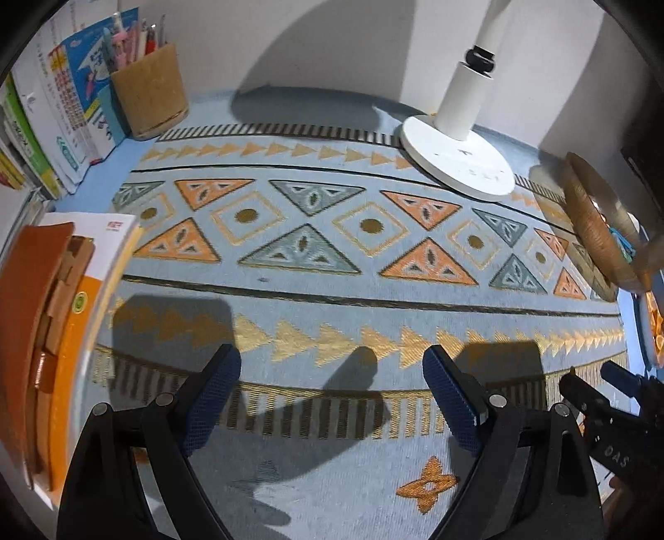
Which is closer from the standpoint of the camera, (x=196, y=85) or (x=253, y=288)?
(x=253, y=288)

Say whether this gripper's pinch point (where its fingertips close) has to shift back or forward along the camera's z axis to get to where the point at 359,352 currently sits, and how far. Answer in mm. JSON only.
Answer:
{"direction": "forward", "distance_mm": 21}

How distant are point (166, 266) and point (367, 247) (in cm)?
15.4

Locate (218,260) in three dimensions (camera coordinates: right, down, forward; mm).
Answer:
(-80, -12, 172)

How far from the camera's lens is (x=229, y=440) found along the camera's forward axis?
118 millimetres

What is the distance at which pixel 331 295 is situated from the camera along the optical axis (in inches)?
6.63

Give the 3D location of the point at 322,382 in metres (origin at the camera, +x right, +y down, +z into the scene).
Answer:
(-0.004, 0.062, 0.141)

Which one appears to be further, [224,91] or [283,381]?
[224,91]

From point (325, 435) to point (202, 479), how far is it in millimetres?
83

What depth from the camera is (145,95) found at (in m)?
0.193

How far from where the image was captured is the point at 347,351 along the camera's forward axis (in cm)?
15.2

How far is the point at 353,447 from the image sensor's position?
124 mm

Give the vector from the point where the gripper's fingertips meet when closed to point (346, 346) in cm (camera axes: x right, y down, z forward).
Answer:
(1.1, 0.8, 2.3)

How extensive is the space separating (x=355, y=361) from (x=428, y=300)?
0.069m

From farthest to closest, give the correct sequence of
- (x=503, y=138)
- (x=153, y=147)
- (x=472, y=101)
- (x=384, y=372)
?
(x=503, y=138)
(x=153, y=147)
(x=472, y=101)
(x=384, y=372)

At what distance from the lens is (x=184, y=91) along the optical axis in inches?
9.82

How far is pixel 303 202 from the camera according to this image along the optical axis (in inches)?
8.03

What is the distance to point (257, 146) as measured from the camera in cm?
23.8

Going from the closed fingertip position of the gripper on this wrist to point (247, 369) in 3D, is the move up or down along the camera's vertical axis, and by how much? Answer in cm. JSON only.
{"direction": "down", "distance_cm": 2.1}

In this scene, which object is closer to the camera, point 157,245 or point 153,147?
point 157,245

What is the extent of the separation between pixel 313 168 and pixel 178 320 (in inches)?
6.92

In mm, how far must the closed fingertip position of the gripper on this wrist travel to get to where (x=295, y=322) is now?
34

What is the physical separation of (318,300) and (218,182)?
146mm

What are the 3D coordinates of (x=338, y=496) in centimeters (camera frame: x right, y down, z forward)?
(0.5, 12.8, 10.8)

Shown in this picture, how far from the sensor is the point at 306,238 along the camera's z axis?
187 millimetres

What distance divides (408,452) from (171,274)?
0.201 meters

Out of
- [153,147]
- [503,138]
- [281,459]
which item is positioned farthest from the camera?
[503,138]
